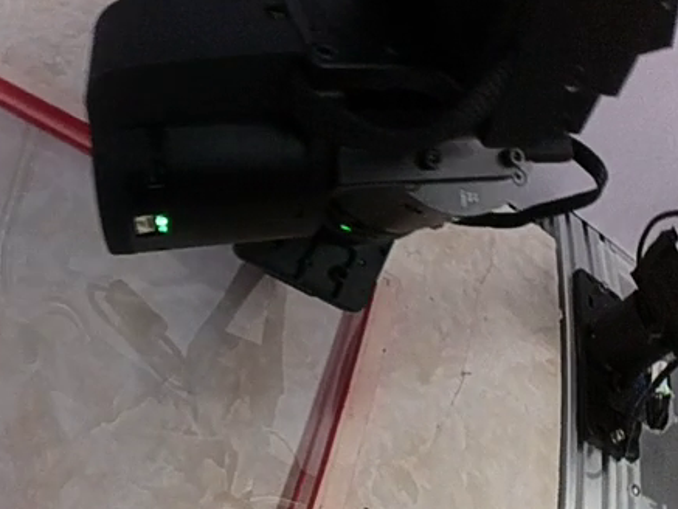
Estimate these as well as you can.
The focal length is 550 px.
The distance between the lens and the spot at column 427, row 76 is 11.9 cm.
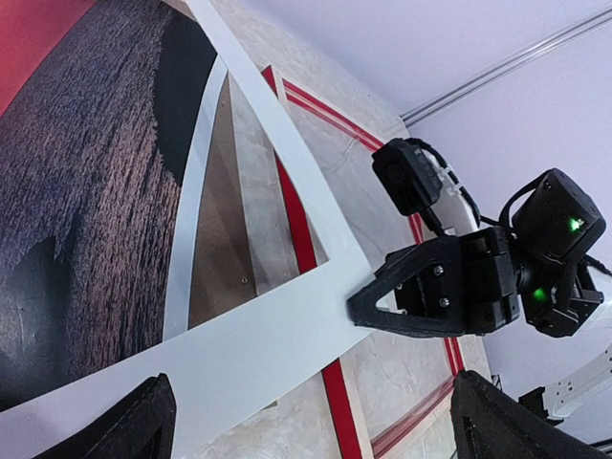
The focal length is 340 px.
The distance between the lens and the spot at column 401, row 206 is 24.1 cm.
